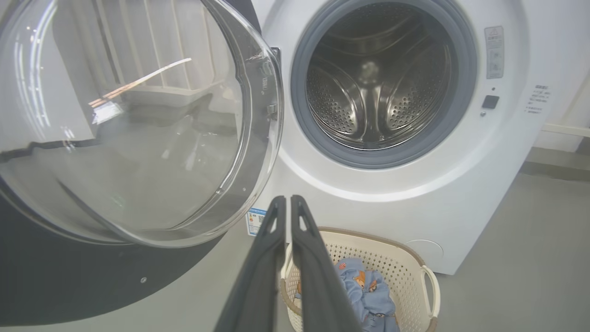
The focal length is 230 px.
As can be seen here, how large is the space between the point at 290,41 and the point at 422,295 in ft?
1.759

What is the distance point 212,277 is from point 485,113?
677 millimetres

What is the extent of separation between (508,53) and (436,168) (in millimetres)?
222

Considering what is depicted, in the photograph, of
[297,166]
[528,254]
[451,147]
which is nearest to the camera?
[451,147]

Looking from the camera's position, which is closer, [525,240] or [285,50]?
[285,50]

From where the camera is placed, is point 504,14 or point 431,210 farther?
point 431,210

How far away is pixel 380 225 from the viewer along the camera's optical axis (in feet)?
1.754

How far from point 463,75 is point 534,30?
10.4 cm

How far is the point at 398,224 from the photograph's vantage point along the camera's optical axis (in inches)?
20.56

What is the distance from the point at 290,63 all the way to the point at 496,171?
0.432 m

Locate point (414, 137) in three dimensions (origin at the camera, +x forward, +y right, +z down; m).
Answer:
(0.453, 0.240, -0.049)

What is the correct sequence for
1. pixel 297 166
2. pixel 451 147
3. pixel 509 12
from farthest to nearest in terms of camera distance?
pixel 297 166 > pixel 451 147 > pixel 509 12

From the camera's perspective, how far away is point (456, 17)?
0.335m

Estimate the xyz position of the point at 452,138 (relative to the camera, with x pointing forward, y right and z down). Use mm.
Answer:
(423, 297, -46)

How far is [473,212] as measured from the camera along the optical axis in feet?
1.519

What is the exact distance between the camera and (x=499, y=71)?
1.164 ft

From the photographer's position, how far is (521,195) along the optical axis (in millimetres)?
895

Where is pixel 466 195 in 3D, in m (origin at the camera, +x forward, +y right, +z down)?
(0.449, 0.345, 0.066)

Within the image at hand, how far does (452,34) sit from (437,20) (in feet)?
0.106

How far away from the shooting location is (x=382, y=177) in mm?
495

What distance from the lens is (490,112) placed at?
15.19 inches

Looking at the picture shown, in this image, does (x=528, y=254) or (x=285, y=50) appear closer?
(x=285, y=50)

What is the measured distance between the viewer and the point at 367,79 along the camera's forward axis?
2.318 feet
